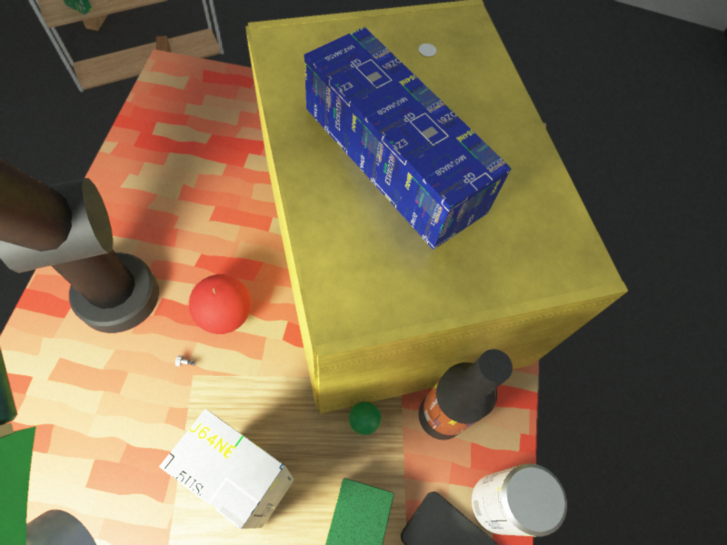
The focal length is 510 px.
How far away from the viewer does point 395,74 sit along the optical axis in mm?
476

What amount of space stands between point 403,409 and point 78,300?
0.437 metres

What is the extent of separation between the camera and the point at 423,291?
459mm

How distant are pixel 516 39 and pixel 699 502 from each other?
1.961m

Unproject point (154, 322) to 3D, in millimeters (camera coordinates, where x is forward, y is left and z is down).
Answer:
(683, 279, 67)

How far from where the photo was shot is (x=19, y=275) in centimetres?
168.0

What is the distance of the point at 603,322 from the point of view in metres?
1.750

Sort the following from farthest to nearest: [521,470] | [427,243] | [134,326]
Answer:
[134,326], [521,470], [427,243]

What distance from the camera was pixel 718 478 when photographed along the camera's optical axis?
5.074 feet

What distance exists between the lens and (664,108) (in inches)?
87.37

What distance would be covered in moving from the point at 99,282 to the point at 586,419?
4.881ft

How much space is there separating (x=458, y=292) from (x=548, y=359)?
53.10 inches

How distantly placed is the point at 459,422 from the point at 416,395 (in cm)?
13.0

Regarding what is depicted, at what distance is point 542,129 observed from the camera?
1.819 feet

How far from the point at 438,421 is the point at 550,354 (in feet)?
4.047

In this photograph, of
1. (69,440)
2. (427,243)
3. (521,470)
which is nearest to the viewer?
(427,243)

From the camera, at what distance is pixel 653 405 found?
163.2 centimetres

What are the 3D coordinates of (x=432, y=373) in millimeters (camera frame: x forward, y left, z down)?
(591, -79, 117)

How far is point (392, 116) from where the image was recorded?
0.452 meters

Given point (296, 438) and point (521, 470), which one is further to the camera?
point (296, 438)

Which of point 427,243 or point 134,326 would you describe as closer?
point 427,243

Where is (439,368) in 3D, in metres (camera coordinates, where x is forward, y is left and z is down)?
(0.574, -0.085, 0.107)

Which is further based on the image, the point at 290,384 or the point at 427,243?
the point at 290,384
